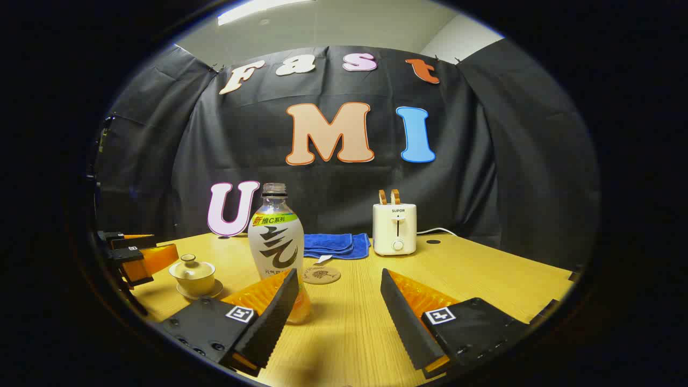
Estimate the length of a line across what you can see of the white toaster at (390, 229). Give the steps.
Actual size ≈ 12.9 cm
Opposite edges: (372, 229), (416, 229)
Apparent size = 416 - 372 = 44 px
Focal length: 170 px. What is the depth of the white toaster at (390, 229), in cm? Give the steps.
Depth = focal length × actual size / apparent size = 170 × 12.9 / 44 = 49.8 cm
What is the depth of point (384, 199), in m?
0.574
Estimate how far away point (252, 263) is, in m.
0.403
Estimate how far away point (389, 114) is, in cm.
70.2
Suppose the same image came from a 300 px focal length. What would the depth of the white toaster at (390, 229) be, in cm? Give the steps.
Depth = focal length × actual size / apparent size = 300 × 12.9 / 44 = 88.0 cm
